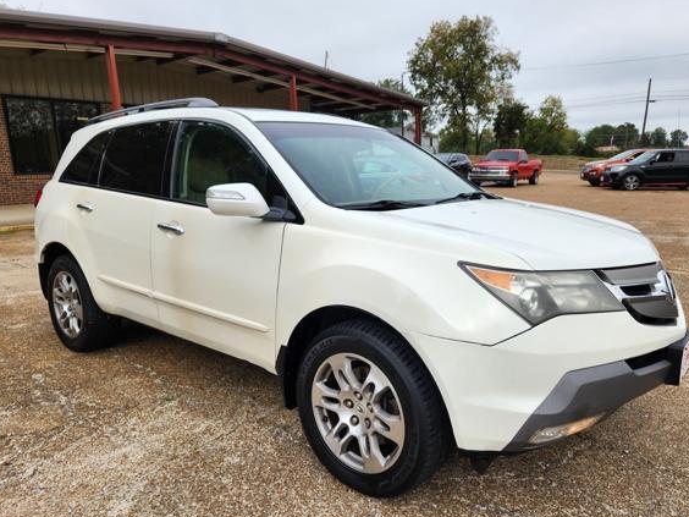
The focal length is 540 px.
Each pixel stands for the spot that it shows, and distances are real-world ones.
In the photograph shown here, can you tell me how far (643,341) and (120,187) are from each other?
3.10m

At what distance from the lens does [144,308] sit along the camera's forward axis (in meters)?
3.37

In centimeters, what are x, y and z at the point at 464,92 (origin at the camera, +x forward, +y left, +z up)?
(4541, -1016, 1400)

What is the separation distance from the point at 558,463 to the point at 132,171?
2.98 meters

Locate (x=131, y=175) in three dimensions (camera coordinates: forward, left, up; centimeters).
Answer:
(348, 135, 53)

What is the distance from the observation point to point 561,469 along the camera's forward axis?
248cm

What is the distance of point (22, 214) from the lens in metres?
12.9

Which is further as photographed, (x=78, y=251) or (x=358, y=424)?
(x=78, y=251)

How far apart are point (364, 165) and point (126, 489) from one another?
2.01 m

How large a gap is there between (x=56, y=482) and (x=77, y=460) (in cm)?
18

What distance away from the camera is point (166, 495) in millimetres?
2335

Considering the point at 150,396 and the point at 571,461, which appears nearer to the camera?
the point at 571,461

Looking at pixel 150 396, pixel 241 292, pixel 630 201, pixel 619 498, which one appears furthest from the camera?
pixel 630 201

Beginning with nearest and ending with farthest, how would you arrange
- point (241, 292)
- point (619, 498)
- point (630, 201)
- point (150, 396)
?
point (619, 498), point (241, 292), point (150, 396), point (630, 201)

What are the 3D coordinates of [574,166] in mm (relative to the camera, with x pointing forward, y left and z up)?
(43821, -18912, 7522)

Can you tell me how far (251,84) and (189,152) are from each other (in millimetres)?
18365

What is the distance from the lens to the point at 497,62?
4516 cm

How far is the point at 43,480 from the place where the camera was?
2.46 m

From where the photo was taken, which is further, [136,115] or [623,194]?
[623,194]

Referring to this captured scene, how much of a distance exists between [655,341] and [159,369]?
2.99m

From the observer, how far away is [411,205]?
271 centimetres

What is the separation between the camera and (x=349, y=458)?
2.35 meters

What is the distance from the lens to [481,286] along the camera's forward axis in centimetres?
195
